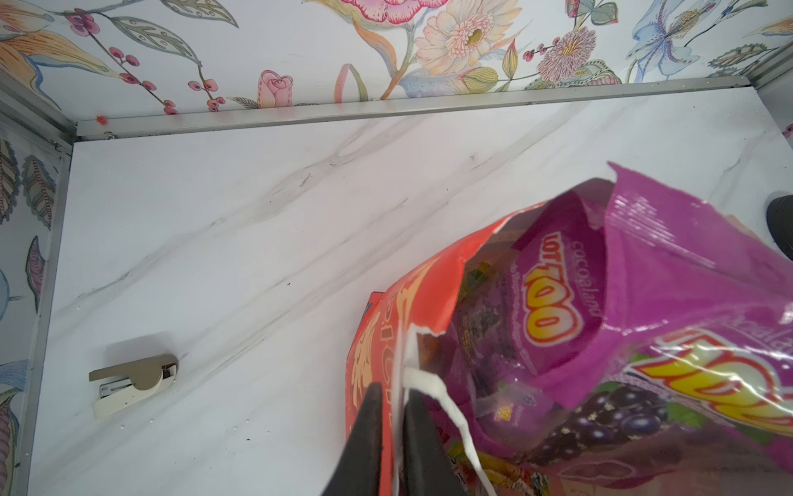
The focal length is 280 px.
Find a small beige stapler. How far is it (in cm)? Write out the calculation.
Pixel: (150, 374)
Edges: (129, 362), (138, 400)
Size in the image = sqrt((138 - 129)^2 + (400 - 362)^2) = 39 px
Actual size ≈ 3.4 cm
Depth = focal length * actual size / size in the image = 280 * 3.4 / 39 = 24.4 cm
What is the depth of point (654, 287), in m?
0.074
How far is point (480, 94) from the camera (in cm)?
44.8
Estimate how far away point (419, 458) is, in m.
0.064
